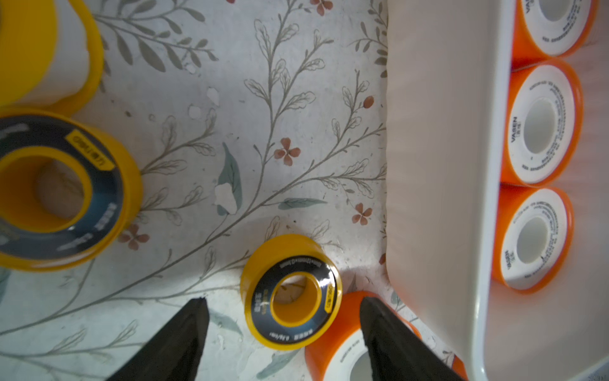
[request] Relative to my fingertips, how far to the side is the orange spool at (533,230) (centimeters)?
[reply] Relative to the jaws, the side-to-side position of the orange spool at (533,230) is 17.5 cm right.
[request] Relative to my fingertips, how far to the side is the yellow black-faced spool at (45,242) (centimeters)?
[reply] Relative to the jaws, the side-to-side position of the yellow black-faced spool at (45,242) is 8.9 cm left.
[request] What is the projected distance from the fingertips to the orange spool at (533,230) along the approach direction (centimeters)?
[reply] Along the gripper's pointing direction, the orange spool at (533,230) lies ahead of the fingertips by 6.1 cm.
